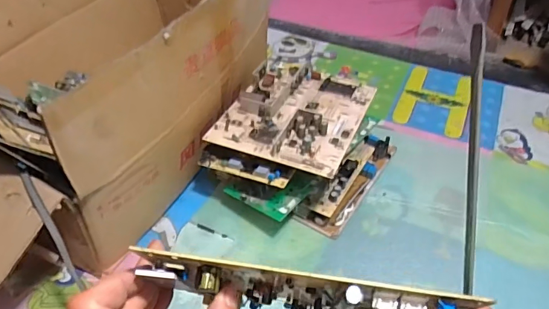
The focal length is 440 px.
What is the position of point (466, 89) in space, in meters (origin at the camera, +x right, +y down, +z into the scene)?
(0.423, -0.143, 0.968)

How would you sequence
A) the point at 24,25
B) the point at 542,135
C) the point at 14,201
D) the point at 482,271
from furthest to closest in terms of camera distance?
the point at 542,135, the point at 24,25, the point at 482,271, the point at 14,201

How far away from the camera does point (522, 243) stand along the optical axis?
25.43 inches

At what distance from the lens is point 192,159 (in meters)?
0.682

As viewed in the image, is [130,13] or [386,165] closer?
[386,165]

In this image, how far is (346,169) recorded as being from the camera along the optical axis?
71.1cm

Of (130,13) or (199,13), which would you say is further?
(130,13)

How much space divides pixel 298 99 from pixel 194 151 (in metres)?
0.184

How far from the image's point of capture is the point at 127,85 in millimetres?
488

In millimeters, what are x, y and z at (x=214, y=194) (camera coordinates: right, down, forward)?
(-100, 66, 731)

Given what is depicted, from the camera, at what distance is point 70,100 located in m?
0.432

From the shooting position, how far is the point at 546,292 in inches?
23.31

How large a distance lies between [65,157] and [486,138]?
2.330 ft

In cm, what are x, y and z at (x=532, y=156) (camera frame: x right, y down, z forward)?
(46.4, 0.4, 79.0)

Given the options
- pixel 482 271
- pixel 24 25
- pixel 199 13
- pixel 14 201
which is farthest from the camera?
pixel 24 25

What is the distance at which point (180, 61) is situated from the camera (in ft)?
1.825

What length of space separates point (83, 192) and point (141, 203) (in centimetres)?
12.5

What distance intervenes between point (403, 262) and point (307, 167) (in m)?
0.198

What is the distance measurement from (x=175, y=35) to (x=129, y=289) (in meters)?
0.365

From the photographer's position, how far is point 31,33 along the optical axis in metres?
0.757

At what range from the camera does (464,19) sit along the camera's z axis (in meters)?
1.090

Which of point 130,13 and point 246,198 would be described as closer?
point 246,198

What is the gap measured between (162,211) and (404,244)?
37.5 cm
